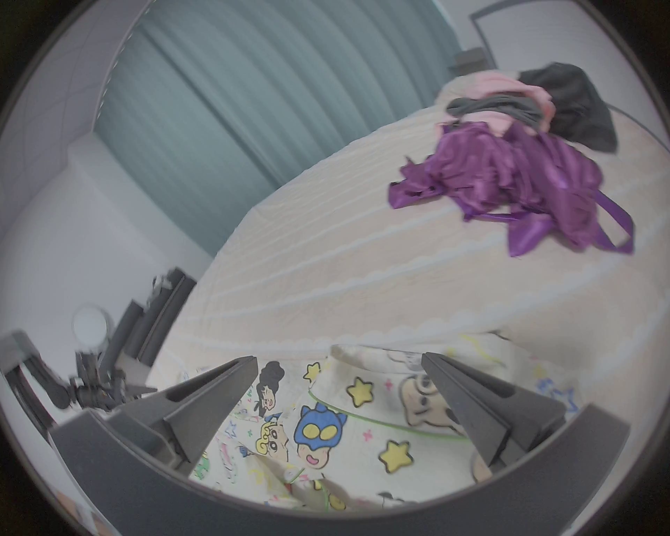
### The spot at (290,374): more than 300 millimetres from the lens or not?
no

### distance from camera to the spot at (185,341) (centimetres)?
approximately 45.1 centimetres

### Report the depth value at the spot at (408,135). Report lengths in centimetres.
approximately 51.3 centimetres

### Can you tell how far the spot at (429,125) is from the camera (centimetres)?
approximately 48.3 centimetres

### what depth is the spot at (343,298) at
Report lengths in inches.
approximately 8.8 inches

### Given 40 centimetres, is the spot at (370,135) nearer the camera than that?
no

